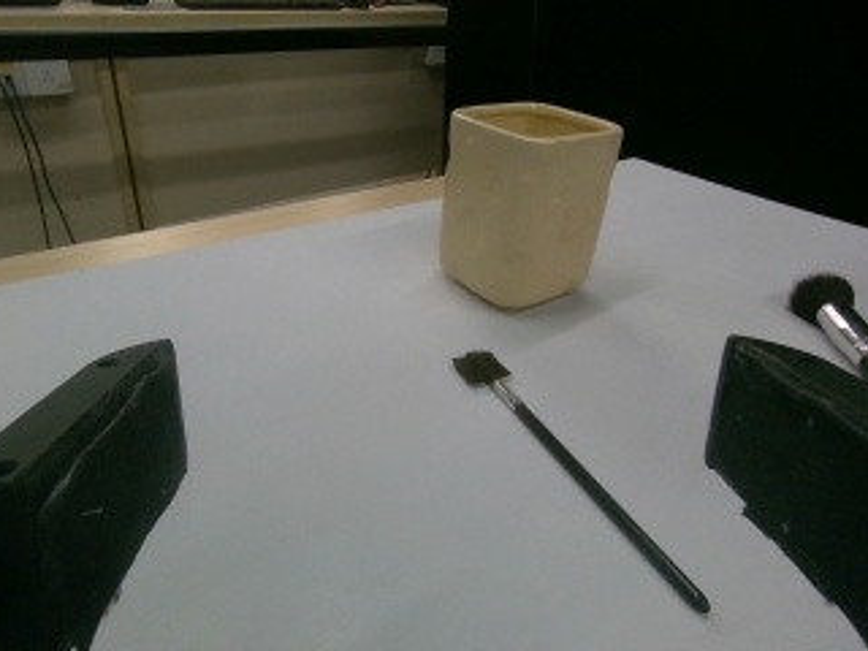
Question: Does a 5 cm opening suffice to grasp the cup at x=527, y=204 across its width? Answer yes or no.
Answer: no

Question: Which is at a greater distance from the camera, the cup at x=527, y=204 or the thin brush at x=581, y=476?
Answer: cup

